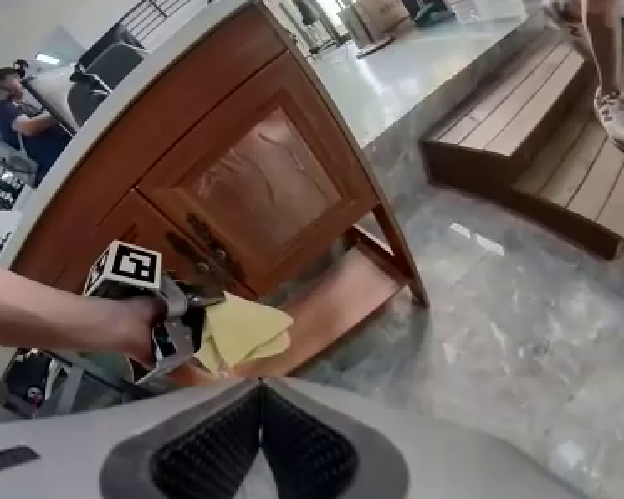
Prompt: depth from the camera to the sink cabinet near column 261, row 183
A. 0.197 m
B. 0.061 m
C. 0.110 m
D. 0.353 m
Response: D. 0.353 m

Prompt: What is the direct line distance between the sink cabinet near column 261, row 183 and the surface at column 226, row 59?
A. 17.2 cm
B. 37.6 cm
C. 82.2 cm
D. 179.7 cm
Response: A. 17.2 cm

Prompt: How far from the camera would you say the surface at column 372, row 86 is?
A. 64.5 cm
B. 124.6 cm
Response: B. 124.6 cm

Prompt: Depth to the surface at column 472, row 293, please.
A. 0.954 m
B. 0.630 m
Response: B. 0.630 m

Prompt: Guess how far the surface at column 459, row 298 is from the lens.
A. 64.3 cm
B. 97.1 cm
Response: A. 64.3 cm

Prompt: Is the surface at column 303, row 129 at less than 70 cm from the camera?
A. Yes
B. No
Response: A. Yes

